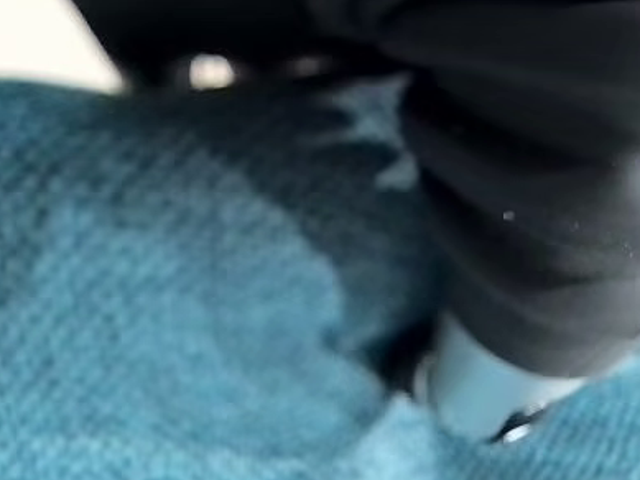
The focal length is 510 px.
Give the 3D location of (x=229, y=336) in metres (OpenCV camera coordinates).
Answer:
(-0.016, 0.017, 0.088)

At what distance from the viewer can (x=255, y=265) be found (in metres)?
0.088

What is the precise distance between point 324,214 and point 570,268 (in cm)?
4.2

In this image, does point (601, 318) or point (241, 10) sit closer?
point (601, 318)

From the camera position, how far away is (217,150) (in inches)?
3.39

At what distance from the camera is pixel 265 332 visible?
90 millimetres

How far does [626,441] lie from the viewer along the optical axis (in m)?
0.090

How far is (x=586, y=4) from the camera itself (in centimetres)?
4.9

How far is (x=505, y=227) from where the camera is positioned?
0.062 m

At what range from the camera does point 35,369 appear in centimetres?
8.2

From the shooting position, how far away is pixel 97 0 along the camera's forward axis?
0.289ft

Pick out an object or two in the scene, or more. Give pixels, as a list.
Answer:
- teal fabric [134, 418]

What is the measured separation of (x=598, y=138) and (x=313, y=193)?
1.81 inches

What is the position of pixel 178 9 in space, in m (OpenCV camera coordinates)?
(-0.022, -0.035, 0.086)

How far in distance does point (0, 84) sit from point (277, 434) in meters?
0.072

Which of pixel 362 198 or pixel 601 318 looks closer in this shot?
pixel 601 318
